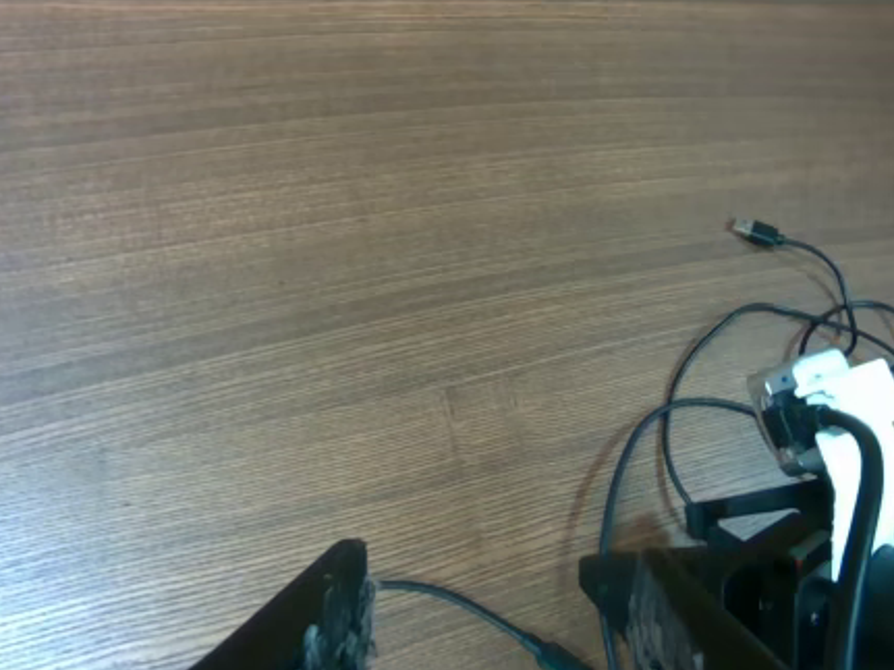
[request] left or right for the small plug located at (760, 233)
[reply] Right
[request] How far is it, along the gripper's heading, from the fingertips to the small plug located at (760, 233), in centimetres?
[reply] 36.9 cm
